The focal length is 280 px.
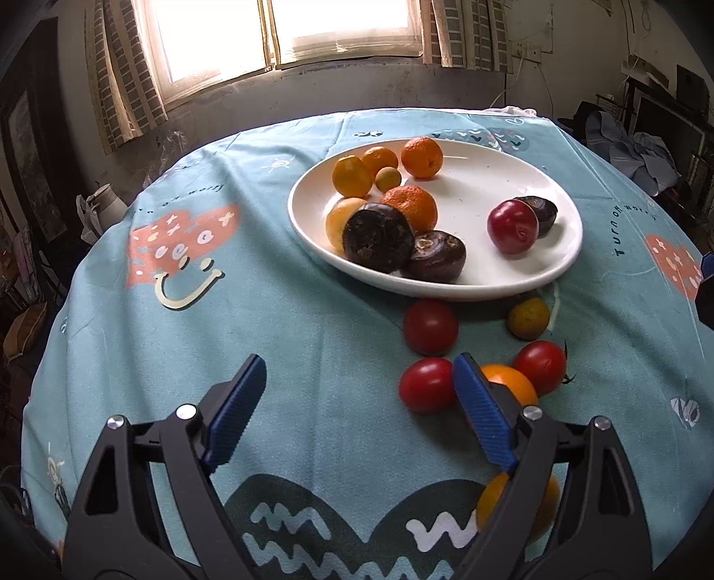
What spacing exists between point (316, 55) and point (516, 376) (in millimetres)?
1060

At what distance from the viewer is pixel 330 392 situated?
0.452ft

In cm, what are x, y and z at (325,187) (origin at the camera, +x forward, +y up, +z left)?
(26.0, 9.4, 3.1)

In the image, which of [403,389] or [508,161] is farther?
[508,161]

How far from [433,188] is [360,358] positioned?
0.193 m

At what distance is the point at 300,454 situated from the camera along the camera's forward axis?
0.114 metres

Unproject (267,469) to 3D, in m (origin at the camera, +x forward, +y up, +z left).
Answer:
(0.108, -0.092, 0.044)

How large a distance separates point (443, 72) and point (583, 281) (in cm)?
102.8

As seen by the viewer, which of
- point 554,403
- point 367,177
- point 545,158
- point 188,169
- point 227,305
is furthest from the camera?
point 188,169

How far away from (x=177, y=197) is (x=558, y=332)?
45.6 cm

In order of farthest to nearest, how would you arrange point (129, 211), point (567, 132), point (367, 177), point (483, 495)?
point (567, 132), point (129, 211), point (367, 177), point (483, 495)

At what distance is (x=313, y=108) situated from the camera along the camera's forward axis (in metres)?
0.870

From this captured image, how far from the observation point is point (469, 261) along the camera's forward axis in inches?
7.22

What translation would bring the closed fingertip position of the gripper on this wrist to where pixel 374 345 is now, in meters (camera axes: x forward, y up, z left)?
(0.023, -0.001, -0.010)

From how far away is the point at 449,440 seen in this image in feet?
0.370

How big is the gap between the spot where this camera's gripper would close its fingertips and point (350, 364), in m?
0.021

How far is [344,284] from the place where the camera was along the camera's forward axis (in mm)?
174

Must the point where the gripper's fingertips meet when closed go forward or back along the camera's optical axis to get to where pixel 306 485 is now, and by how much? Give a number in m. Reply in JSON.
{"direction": "back", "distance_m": 0.028}

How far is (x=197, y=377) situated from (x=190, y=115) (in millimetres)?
1116

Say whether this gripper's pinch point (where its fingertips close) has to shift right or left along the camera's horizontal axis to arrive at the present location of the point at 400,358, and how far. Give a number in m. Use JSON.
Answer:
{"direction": "right", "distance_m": 0.024}

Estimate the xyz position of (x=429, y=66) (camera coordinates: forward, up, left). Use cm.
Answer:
(76.8, 81.6, -27.3)

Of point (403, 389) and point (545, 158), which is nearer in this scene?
point (403, 389)

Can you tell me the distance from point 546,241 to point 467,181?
0.117 meters

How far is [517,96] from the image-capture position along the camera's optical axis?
80.6 cm

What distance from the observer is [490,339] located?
147mm

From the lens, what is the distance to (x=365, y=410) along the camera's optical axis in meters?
0.129

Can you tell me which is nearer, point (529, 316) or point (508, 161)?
point (529, 316)
